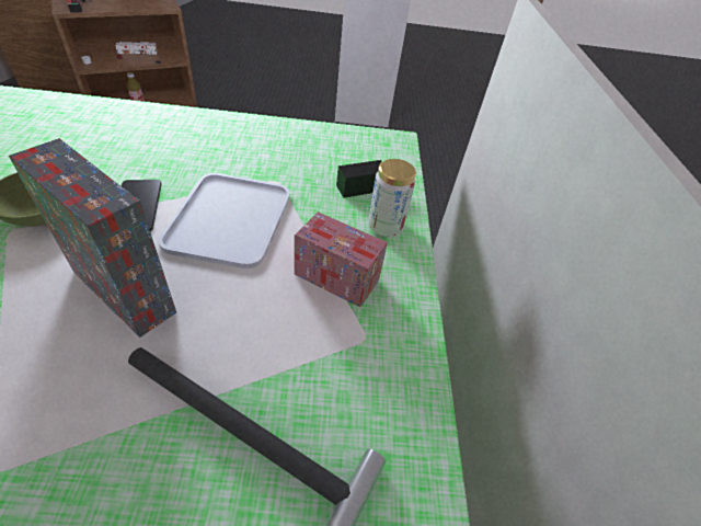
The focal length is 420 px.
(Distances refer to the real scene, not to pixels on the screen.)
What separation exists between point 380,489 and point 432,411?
11.8 centimetres

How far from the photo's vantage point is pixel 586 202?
21.25 inches

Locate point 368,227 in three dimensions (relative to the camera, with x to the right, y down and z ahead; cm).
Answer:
(3.3, -6.6, 78.1)

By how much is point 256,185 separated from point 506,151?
48.7cm

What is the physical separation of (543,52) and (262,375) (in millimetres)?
675

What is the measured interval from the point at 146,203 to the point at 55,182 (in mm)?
286

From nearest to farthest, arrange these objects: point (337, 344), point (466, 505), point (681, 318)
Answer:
point (681, 318) < point (466, 505) < point (337, 344)

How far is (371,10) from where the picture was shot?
240.1cm

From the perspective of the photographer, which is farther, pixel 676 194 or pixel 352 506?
pixel 352 506

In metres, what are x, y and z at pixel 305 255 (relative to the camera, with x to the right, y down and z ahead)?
(-0.069, -0.011, 0.639)

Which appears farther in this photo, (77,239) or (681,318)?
(77,239)

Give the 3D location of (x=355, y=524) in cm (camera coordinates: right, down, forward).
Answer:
(0.5, 27.2, 44.2)

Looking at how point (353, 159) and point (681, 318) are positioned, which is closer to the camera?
point (681, 318)

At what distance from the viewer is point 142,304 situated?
1.802ft

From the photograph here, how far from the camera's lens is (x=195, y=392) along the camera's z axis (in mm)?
508

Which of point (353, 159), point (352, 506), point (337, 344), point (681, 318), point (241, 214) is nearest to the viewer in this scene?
point (681, 318)

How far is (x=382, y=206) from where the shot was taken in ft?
2.354

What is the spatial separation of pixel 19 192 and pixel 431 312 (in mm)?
721

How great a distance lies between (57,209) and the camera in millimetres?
478

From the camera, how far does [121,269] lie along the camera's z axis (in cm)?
49.2

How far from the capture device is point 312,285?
0.673 m

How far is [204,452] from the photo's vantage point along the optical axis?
1.601 ft

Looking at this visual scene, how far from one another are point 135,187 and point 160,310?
0.312m
